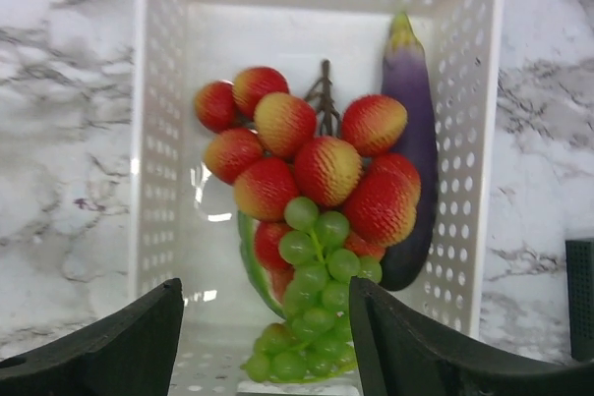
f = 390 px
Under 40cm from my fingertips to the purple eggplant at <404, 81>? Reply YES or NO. YES
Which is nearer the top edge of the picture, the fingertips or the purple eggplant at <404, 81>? the purple eggplant at <404, 81>
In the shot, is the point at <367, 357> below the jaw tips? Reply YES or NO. YES
